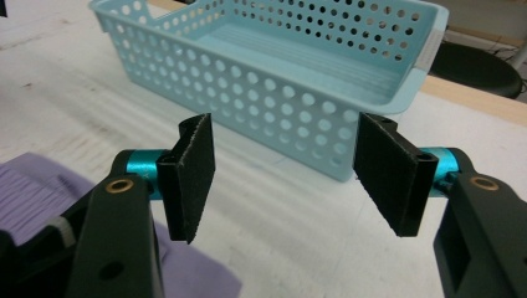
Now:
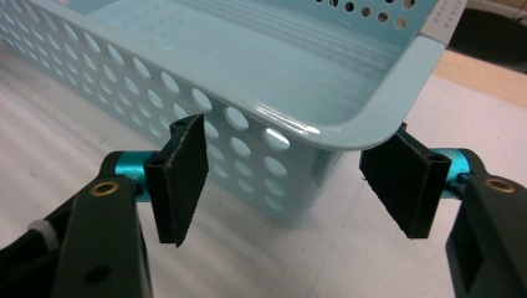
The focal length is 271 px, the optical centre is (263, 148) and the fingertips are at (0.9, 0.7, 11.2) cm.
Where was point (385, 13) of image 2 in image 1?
[387, 51]
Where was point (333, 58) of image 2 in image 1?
[354, 82]
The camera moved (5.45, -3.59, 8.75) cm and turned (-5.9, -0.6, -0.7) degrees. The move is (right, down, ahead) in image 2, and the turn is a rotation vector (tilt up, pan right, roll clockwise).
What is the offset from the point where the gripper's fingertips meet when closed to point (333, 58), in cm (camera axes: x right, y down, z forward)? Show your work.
In image 1: (354, 82)
Lens distortion: small
With the camera's turn undone = (354, 82) rotated by (5.9, 0.6, 0.7) degrees = (361, 52)
Disparity in x = 361 - 333 = 28 px
Pixels from centre = 361 - 263 = 98 px
Depth = (focal length · move right - pixels from centre · move ahead) / disparity = (271 · 5.45 - 98 · 8.75) / 28 = (1476.95 - 857.5) / 28 = 619.45 / 28 = 22.1 cm
Right of the camera = (x - centre x) · depth / focal length = (333 - 263) · 22.1 / 271 = 5.7 cm
Down from the camera = (y - centre y) · depth / focal length = (58 - 148) · 22.1 / 271 = -7.3 cm
From the fingertips = (right, down, depth) - fingertips = (5.7, -7.3, 22.1) - (0.9, 0.7, 11.2) = (4.8, -8.0, 10.9) cm
Between the fingers? no
